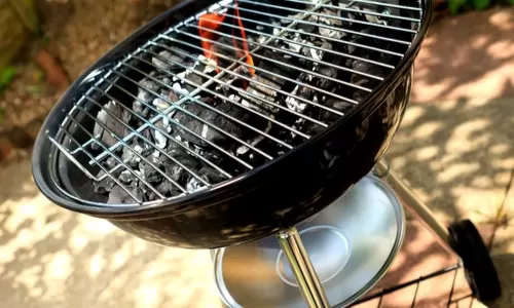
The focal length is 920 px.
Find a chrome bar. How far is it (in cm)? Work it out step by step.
Location: (314, 47)
Endpoints: (161, 35), (392, 66)
Size in the image = sqrt((392 - 161)^2 + (66 - 35)^2) = 233 px
True size ≈ 29.9 cm
Depth = focal length * true size / size in the image = 920 * 29.9 / 233 = 118.1 cm
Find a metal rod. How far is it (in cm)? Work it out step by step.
Location: (417, 207)
Endpoints: (378, 162), (454, 253)
Size in the image = sqrt((454 - 378)^2 + (253 - 162)^2) = 119 px
True size ≈ 16.6 cm
Depth = focal length * true size / size in the image = 920 * 16.6 / 119 = 128.3 cm
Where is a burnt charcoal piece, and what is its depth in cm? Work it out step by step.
Location: (212, 120)
Endpoints: (176, 120), (246, 118)
Size in the image = sqrt((246 - 176)^2 + (120 - 118)^2) = 70 px
True size ≈ 8.4 cm
Depth = focal length * true size / size in the image = 920 * 8.4 / 70 = 110.4 cm
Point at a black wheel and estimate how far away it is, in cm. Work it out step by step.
Location: (475, 261)
Endpoints: (459, 222), (492, 299)
Size in the image = sqrt((492 - 459)^2 + (299 - 222)^2) = 84 px
True size ≈ 12.1 cm
Depth = focal length * true size / size in the image = 920 * 12.1 / 84 = 132.5 cm
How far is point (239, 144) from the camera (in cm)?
106.8
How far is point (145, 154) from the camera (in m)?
1.121
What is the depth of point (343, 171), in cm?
98.7
